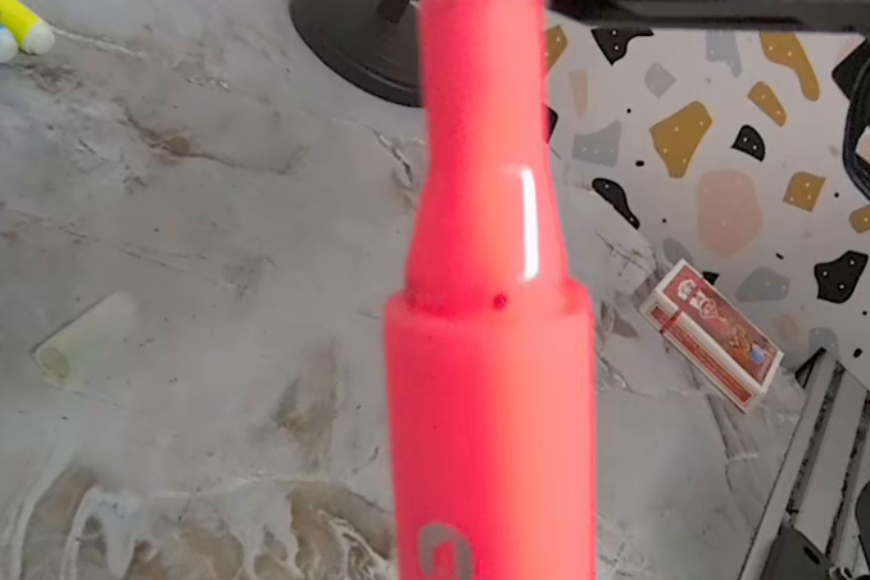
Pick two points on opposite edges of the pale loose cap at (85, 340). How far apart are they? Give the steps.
True span ≈ 3.9 cm
Edges: (49, 375), (131, 299)
Apparent span = sqrt((131 - 49)^2 + (375 - 299)^2) = 112 px
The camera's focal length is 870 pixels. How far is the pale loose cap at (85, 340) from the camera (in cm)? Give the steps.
Depth = focal length * true span / apparent span = 870 * 3.9 / 112 = 30.3 cm
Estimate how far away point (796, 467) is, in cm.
52.4
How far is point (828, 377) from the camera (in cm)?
62.6
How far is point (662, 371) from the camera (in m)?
0.514
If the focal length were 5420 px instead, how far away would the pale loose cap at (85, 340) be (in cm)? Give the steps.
Depth = focal length * true span / apparent span = 5420 * 3.9 / 112 = 188.7 cm
